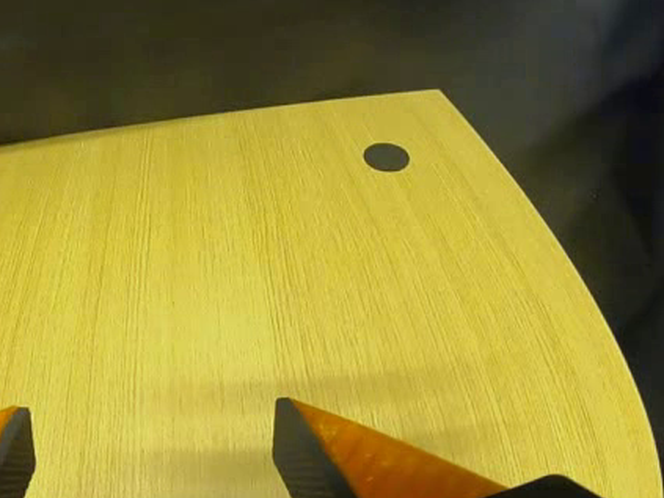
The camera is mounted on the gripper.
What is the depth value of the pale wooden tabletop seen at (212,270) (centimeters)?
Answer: around 44.9 cm
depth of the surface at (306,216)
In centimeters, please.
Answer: around 50.5 cm
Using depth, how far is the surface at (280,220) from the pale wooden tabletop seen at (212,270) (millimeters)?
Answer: around 92 mm
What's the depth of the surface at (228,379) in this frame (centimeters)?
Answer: around 37.5 cm
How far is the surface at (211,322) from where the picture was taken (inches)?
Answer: around 16.2 in
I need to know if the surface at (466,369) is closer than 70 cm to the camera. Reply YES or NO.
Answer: YES
